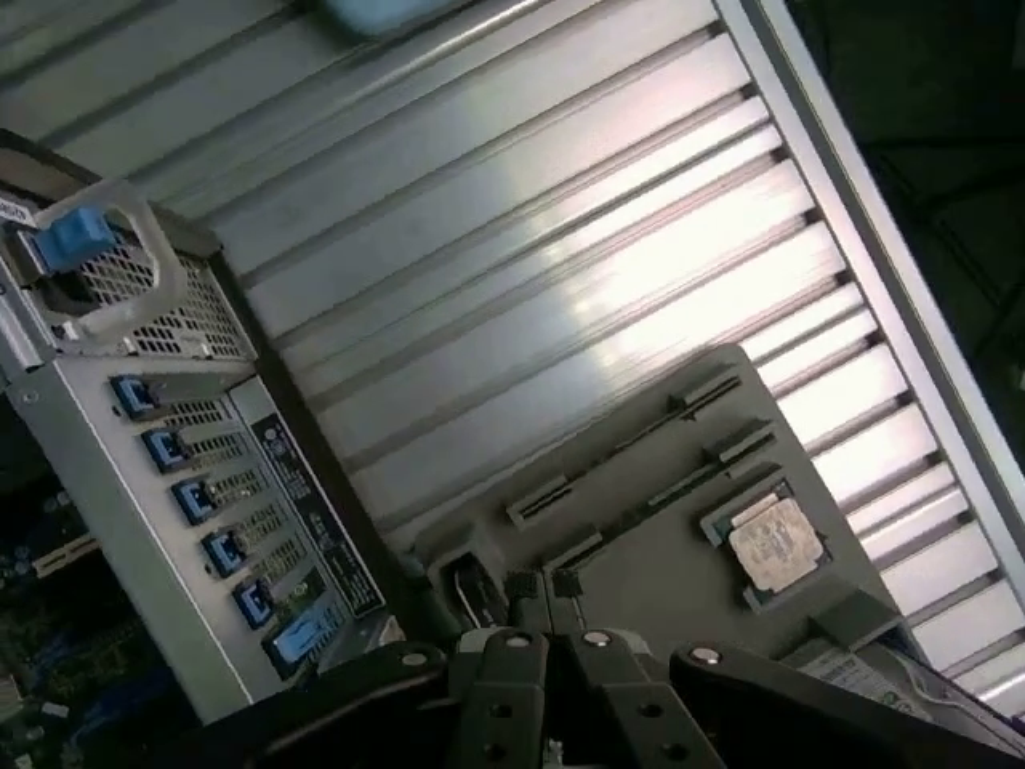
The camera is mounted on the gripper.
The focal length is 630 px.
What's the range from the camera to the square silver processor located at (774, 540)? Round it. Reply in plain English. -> From the viewpoint of this photo, the square silver processor located at (774, 540) is 34 centimetres away.
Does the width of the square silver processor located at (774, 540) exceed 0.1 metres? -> no
